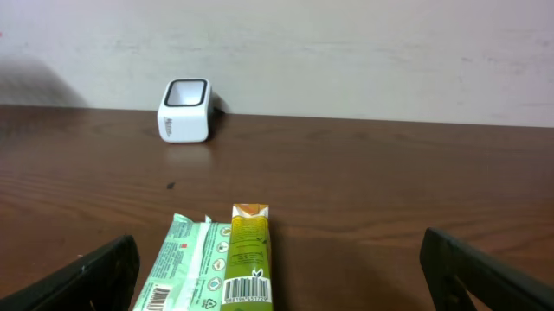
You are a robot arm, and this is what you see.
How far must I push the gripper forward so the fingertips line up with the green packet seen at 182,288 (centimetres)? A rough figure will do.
It's 10 cm.
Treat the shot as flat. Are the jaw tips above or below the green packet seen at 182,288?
The jaw tips appear above the green packet seen at 182,288 in the shot.
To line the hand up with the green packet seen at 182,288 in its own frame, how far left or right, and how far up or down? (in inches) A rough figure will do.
Move 3 in to the left and 5 in down.
